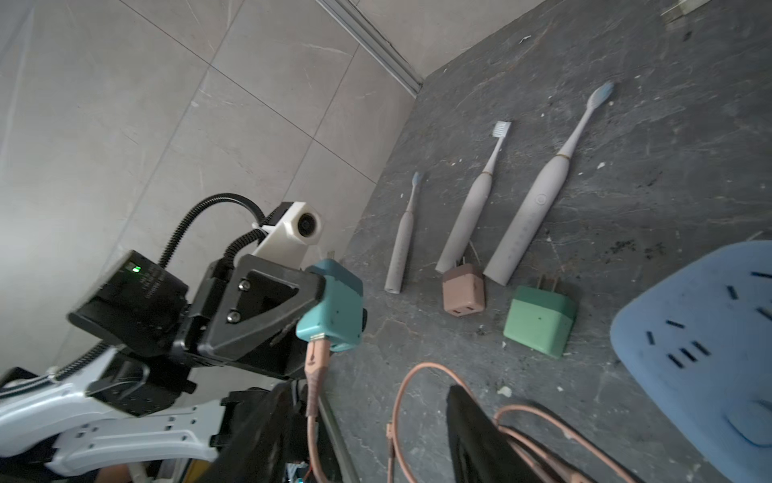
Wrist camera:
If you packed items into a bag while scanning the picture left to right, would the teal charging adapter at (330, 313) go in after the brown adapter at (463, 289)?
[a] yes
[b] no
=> b
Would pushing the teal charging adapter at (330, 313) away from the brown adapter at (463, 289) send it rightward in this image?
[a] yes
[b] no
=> b
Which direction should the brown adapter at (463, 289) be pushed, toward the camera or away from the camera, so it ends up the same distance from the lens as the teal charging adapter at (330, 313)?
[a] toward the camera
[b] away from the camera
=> a
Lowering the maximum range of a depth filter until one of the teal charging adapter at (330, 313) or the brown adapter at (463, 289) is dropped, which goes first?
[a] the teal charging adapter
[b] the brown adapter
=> b
